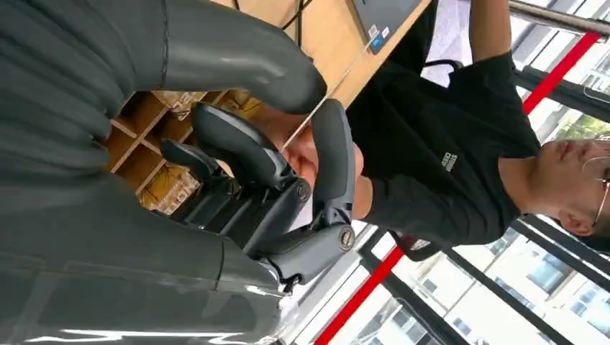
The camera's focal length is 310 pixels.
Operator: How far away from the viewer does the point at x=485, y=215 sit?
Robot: Around 54.3 cm.
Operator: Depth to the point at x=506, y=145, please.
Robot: Around 57.6 cm.
